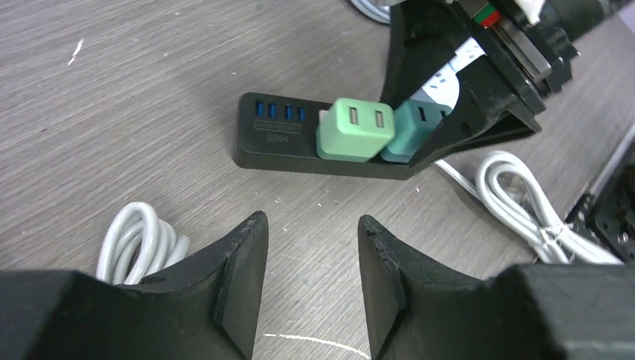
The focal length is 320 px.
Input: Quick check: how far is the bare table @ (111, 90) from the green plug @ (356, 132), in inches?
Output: 7.2 in
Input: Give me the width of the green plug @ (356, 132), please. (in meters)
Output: 0.051 m
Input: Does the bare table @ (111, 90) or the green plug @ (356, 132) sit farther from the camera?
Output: the bare table
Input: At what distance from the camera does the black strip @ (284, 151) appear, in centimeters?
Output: 22.9 cm
